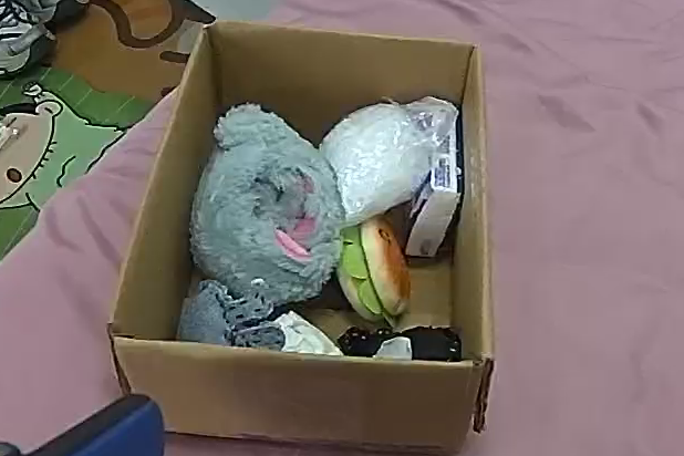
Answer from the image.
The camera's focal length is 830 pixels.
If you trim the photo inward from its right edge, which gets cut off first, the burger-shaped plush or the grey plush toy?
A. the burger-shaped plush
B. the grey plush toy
A.
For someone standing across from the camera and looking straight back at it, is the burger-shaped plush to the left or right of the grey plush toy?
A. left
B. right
A.
